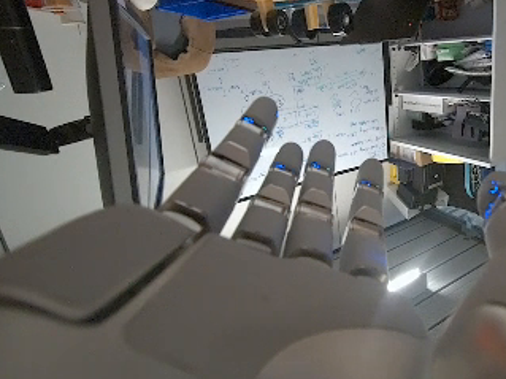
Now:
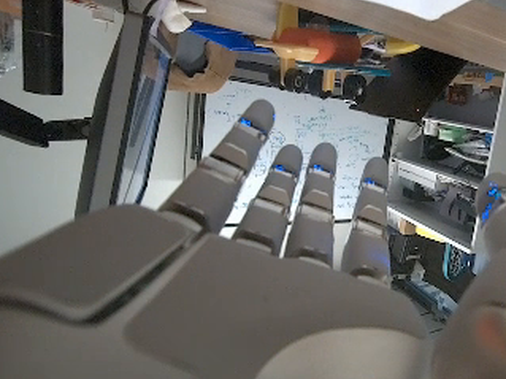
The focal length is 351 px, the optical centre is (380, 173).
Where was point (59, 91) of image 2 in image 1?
[48, 85]
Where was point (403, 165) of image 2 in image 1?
[407, 98]
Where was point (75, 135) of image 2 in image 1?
[80, 135]
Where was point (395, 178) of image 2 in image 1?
[402, 112]
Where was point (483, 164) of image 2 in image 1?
[487, 75]
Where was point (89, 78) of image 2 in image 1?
[79, 87]
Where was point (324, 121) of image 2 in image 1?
[318, 72]
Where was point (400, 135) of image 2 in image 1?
[398, 68]
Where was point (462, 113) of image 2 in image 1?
[456, 27]
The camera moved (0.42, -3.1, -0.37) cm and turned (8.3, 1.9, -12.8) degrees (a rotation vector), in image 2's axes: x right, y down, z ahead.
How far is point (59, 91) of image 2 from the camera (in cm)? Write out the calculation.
Match in image 1: (48, 85)
Lens distortion: small, but non-square pixels can throw off triangulation
Estimated depth ≈ 42.2 cm
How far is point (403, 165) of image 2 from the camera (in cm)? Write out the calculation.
Match in image 1: (407, 98)
Lens distortion: small, but non-square pixels can throw off triangulation
Estimated depth ≈ 220.8 cm
